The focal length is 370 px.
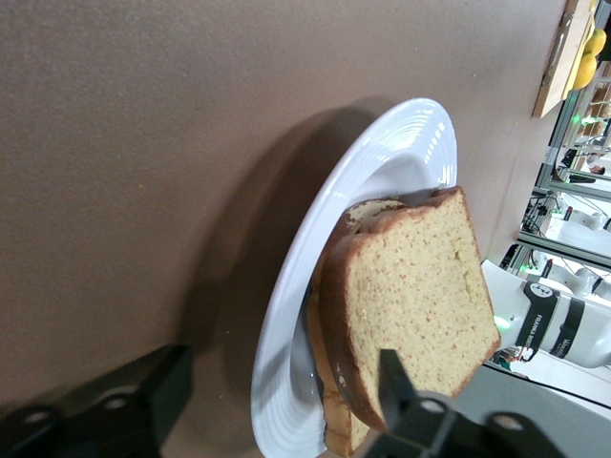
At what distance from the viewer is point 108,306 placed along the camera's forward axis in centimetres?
11.9

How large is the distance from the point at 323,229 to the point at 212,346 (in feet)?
0.244

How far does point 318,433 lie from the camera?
0.719 feet

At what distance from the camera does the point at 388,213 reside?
206mm

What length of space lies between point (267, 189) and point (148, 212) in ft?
0.185

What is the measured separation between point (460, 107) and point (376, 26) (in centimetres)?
18.4

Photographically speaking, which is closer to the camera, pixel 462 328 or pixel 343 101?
pixel 343 101

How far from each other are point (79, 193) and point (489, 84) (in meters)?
0.422

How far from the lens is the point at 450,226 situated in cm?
23.2

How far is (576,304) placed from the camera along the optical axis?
0.638m

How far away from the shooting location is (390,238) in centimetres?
19.4

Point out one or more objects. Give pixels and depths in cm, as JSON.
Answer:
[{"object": "plate", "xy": [383, 161], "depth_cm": 17.9}]

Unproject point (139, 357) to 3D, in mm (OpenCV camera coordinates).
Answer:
(-62, 46, 135)

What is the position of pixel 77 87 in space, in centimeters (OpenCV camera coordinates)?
(-5.8, -3.7, 9.3)

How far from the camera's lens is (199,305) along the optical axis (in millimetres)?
152

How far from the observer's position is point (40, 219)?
95 millimetres

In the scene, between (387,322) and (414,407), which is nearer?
(414,407)

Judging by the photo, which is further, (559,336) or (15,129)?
(559,336)
